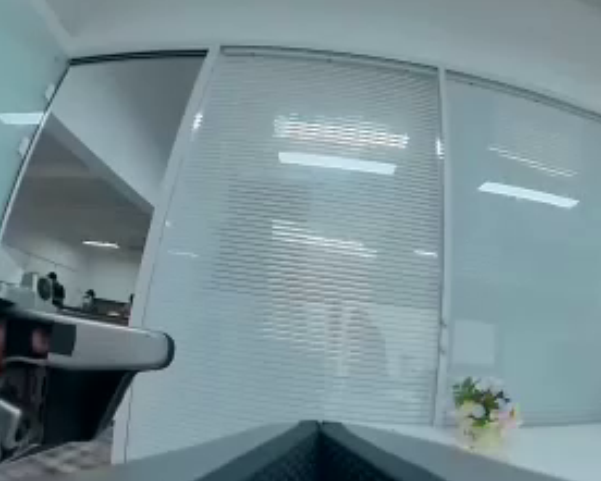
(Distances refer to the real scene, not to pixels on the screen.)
what is distance between point x=244, y=403 and point x=321, y=103
1.25m

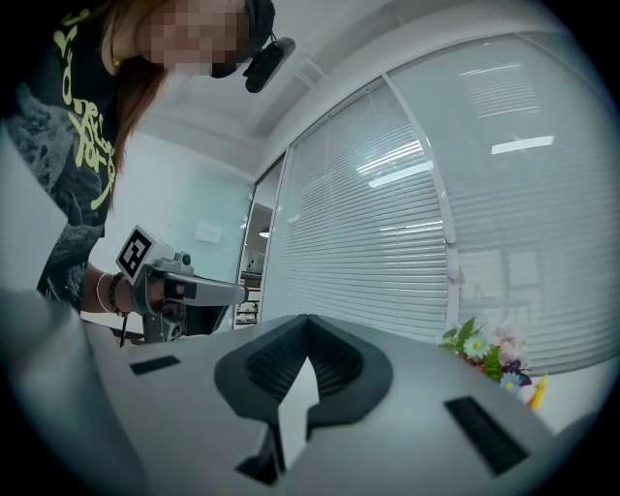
what is distance between point x=345, y=313 and point x=211, y=132
2.87m

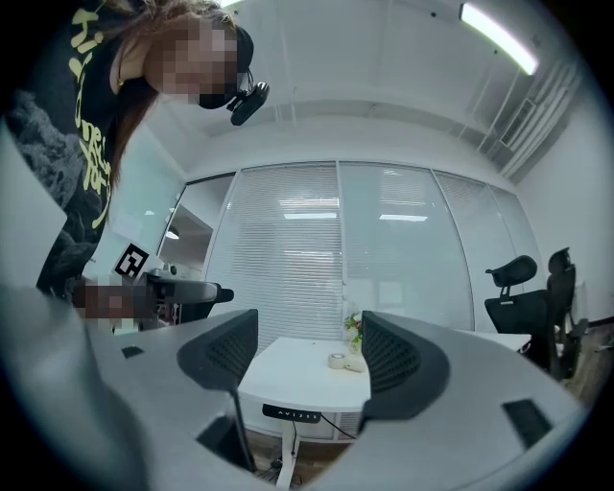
what is distance between point x=364, y=207 and point x=378, y=142
1.03m

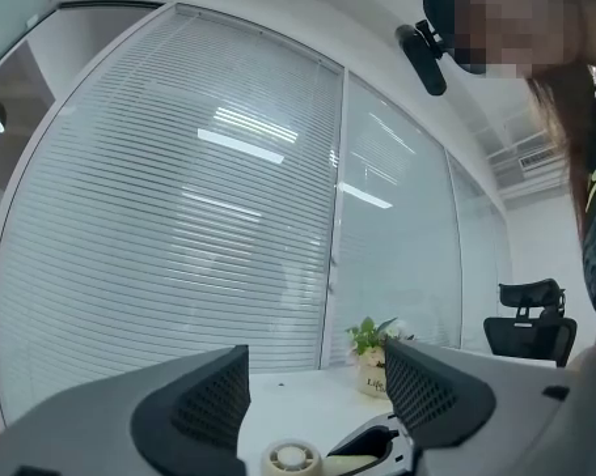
what is distance between point x=324, y=245 and point x=360, y=136
0.62m

